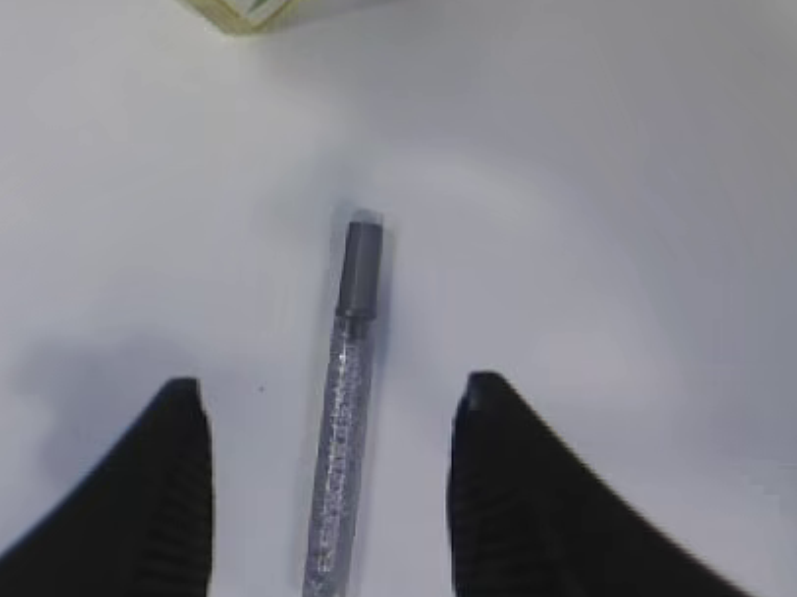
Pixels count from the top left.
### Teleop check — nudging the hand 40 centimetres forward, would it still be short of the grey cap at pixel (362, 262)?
no

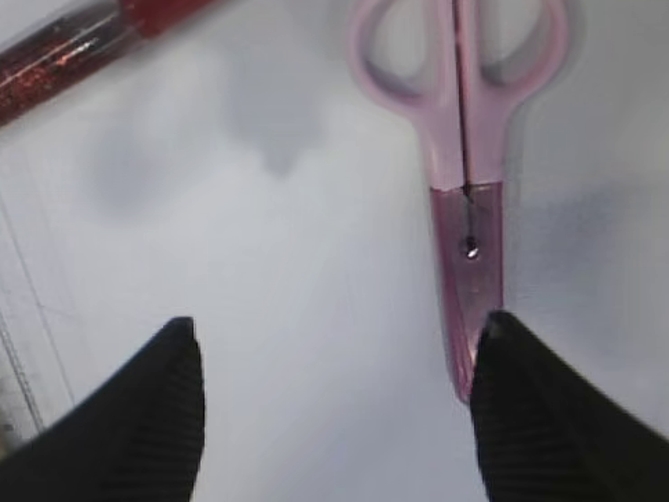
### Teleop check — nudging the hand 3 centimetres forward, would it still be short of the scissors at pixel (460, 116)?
yes

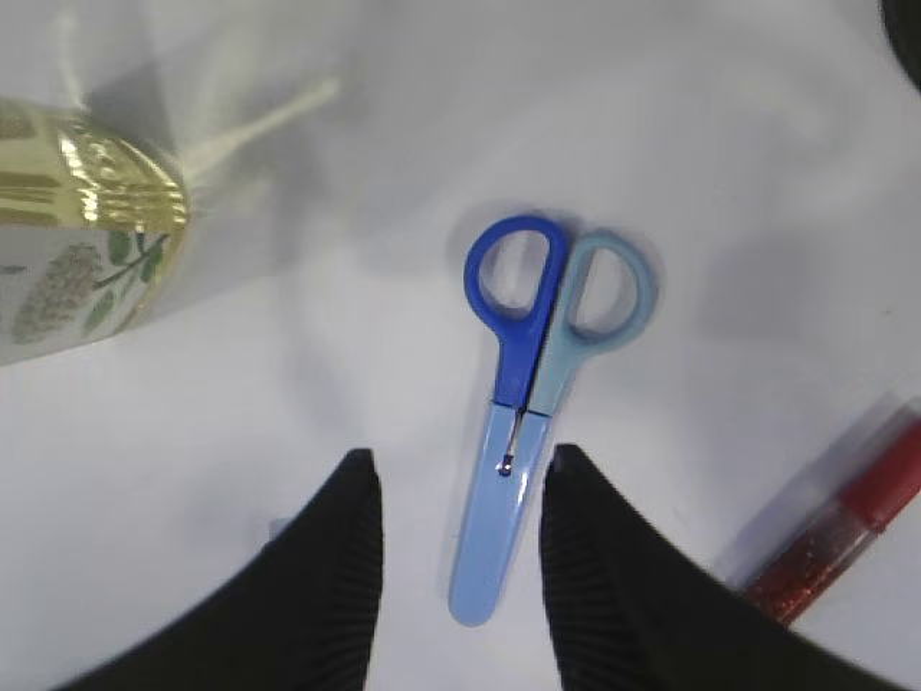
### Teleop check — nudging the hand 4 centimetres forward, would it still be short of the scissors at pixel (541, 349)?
yes

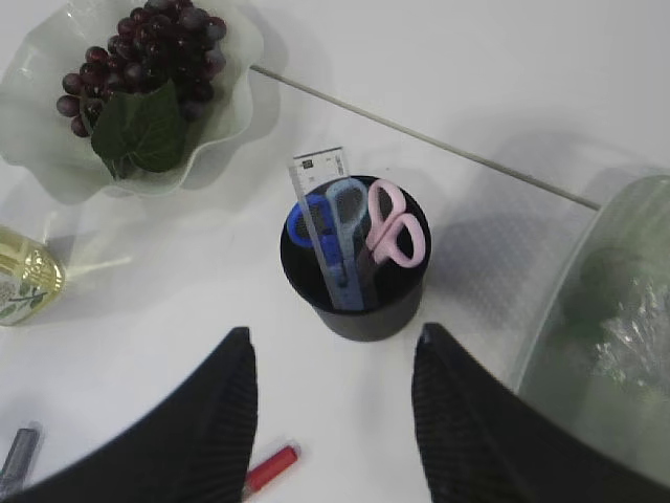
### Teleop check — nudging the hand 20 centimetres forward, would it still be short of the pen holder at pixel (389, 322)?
no

